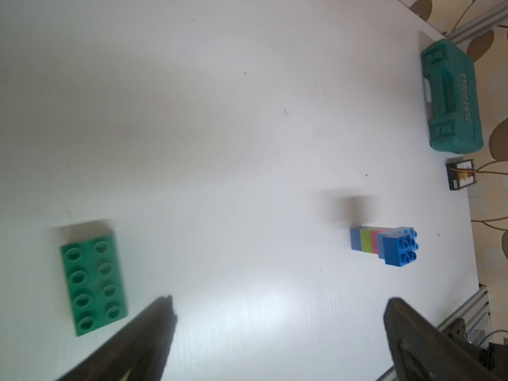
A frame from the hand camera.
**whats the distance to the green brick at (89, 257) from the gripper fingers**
16.1 centimeters

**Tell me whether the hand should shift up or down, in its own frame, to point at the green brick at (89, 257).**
down

